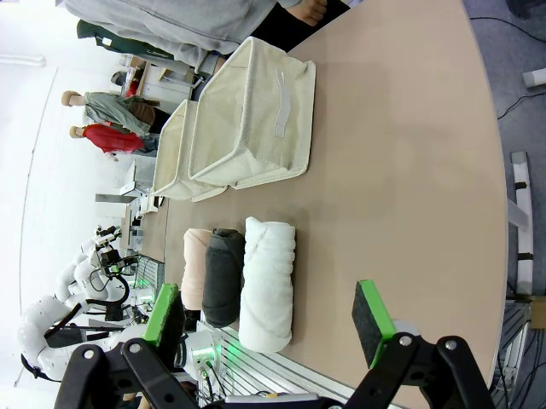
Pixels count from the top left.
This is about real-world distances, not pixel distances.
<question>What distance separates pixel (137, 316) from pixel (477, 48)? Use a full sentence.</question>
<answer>From pixel (137, 316) to pixel (477, 48) it is 2.752 metres.</answer>
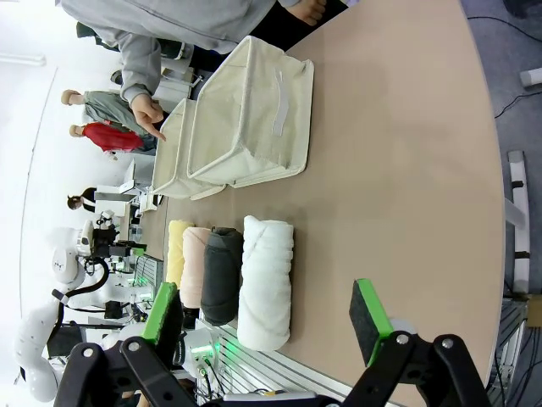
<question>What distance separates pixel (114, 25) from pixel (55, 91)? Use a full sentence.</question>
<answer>From pixel (114, 25) to pixel (55, 91) it is 4.942 metres.</answer>
